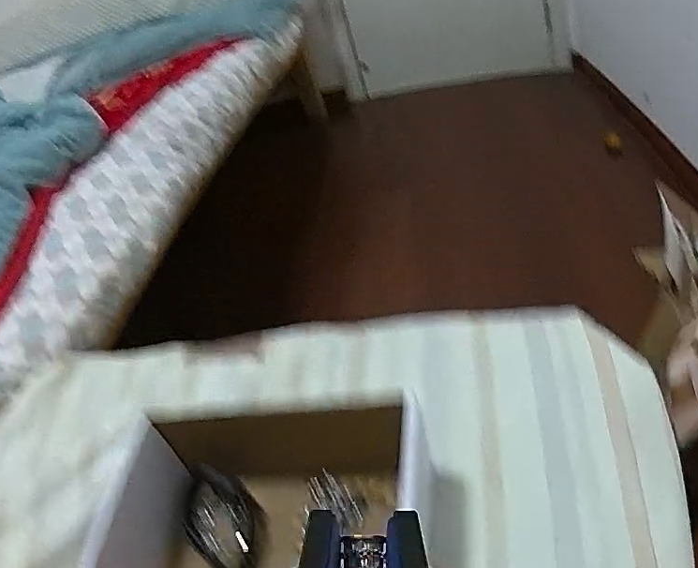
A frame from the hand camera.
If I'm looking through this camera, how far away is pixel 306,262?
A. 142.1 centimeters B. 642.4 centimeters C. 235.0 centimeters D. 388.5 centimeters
A.
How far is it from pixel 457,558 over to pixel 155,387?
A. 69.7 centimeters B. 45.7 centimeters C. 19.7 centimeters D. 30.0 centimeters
D.
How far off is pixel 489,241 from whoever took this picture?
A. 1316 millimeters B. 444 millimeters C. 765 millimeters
A.
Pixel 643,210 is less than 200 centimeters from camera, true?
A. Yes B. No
A.
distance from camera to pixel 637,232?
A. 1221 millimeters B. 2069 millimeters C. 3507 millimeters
A.
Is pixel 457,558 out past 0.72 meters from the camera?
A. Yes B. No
B.
